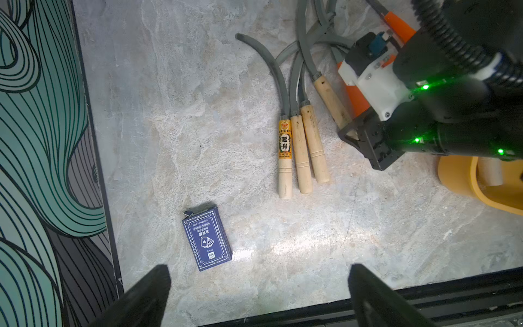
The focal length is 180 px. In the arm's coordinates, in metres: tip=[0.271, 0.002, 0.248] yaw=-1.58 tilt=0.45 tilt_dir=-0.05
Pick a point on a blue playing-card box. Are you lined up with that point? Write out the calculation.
Blue playing-card box: at (202, 225)
Going straight down, the gripper lands at: (255, 193)
Error right in the picture ≈ -0.093 m
Error up in the picture ≈ -0.048 m
Picture right, in the arm's axes = (cos(yaw), sin(yaw)) = (cos(-1.58), sin(-1.58)) = (-0.009, -1.000)
Picture up, in the arm's axes = (-sin(yaw), cos(yaw)) = (1.000, -0.009)
Move = error right × picture right + error up × picture up = -0.093 × (-0.009, -1.000) + (-0.048) × (1.000, -0.009) = (-0.047, 0.093) m
Target = tip + move = (0.271, 0.002) + (-0.047, 0.093) = (0.224, 0.095) m
Length of the move = √((-0.047)² + 0.093²) = 0.104 m
Lined up (within 0.02 m)? 0.104 ≥ 0.02, so no
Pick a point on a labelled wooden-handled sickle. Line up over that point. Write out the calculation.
Labelled wooden-handled sickle: at (284, 143)
Going straight down, the gripper lands at: (255, 193)
Error right in the picture ≈ 0.049 m
Error up in the picture ≈ 0.083 m
Picture right, in the arm's axes = (cos(yaw), sin(yaw)) = (cos(-1.58), sin(-1.58)) = (-0.009, -1.000)
Picture up, in the arm's axes = (-sin(yaw), cos(yaw)) = (1.000, -0.009)
Move = error right × picture right + error up × picture up = 0.049 × (-0.009, -1.000) + 0.083 × (1.000, -0.009) = (0.083, -0.050) m
Target = tip + move = (0.271, 0.002) + (0.083, -0.050) = (0.354, -0.048) m
Length of the move = √(0.083² + (-0.050)²) = 0.097 m
Lined up to begin with (within 0.02 m)? 0.097 ≥ 0.02, so no
